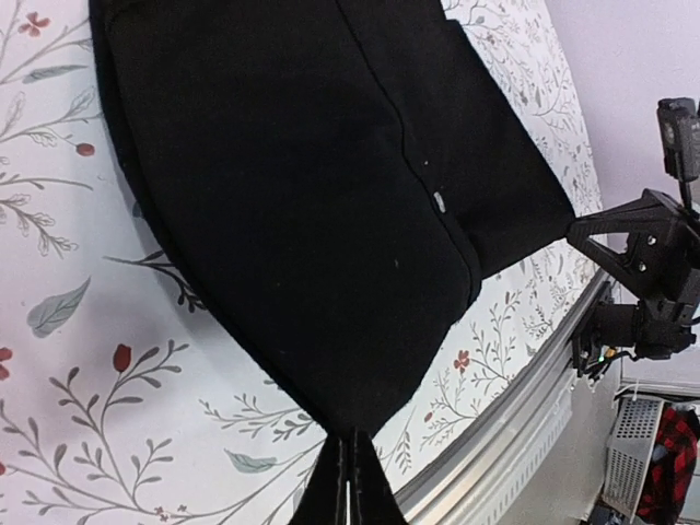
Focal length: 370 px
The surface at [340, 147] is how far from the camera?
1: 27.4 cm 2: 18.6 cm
2
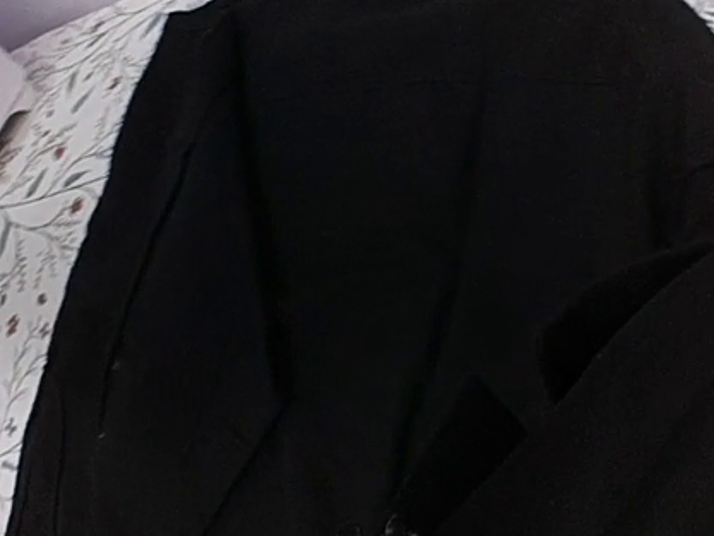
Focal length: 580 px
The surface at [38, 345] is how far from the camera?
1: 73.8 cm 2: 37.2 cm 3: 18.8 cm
2
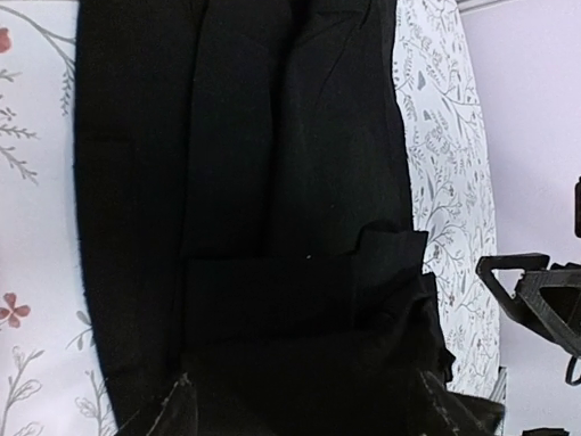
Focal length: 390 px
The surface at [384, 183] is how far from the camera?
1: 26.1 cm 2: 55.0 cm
1
